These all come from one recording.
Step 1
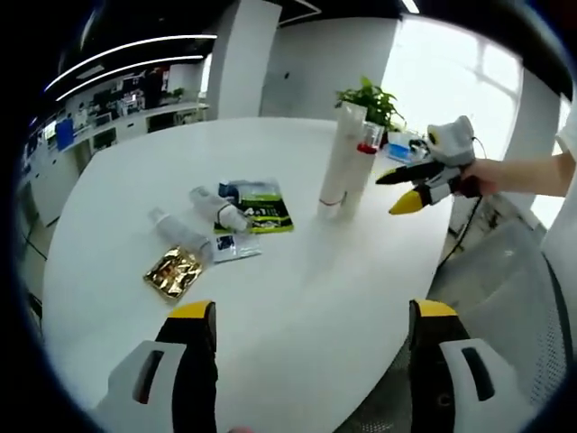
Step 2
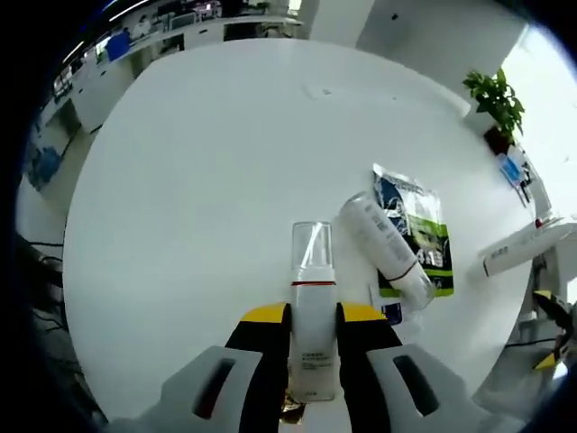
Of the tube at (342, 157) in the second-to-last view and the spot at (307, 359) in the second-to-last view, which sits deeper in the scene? the tube at (342, 157) in the second-to-last view
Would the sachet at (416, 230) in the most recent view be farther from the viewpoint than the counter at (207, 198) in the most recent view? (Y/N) Y
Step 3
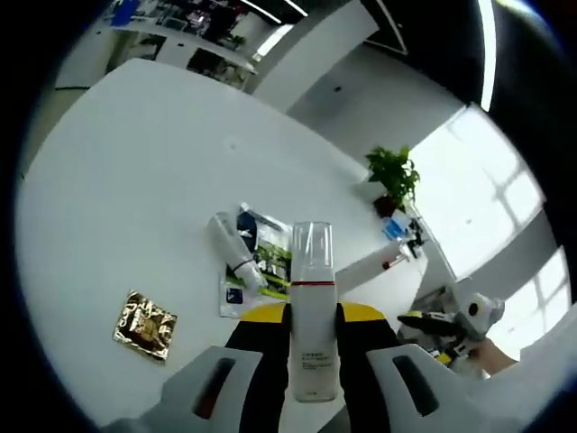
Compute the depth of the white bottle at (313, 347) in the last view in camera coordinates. 9 cm
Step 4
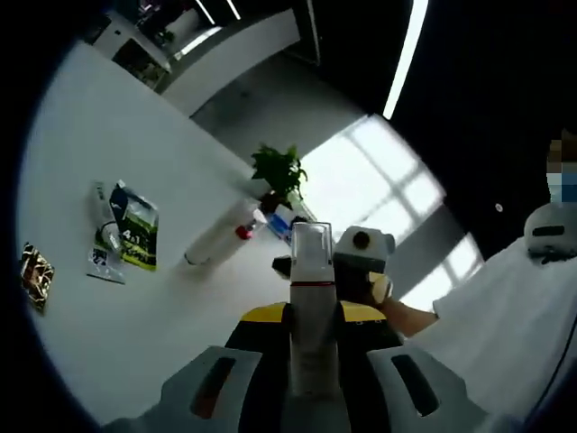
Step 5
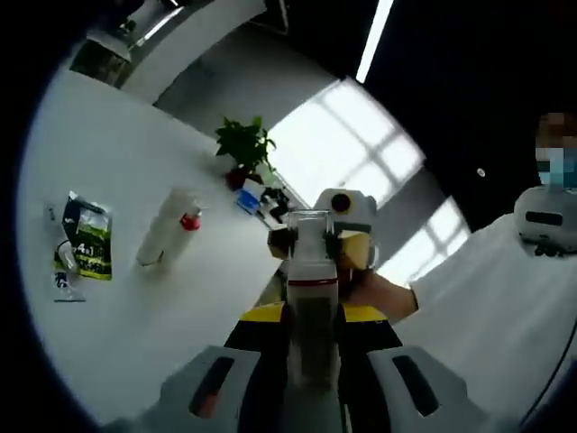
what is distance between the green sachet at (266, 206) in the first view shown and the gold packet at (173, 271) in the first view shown 18 cm
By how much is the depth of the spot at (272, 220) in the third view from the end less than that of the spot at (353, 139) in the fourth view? 214 cm
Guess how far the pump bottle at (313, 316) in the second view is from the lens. 10 cm
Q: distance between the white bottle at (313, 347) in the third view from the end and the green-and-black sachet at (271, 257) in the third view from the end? 23 cm
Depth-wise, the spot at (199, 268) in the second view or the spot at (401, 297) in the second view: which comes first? the spot at (199, 268) in the second view
